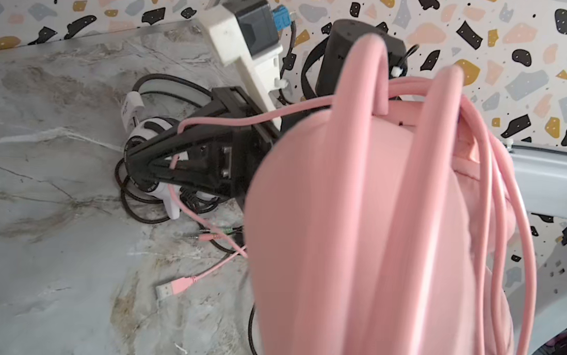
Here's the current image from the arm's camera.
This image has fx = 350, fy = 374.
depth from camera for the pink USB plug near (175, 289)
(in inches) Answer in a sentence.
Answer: The photo places the pink USB plug near (175, 289) at a depth of 17.4 in.
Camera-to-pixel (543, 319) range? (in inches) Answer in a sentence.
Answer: Pixel (543, 319) lies at roughly 15.4 in from the camera.
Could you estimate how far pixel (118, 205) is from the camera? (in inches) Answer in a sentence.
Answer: The depth of pixel (118, 205) is 18.1 in.
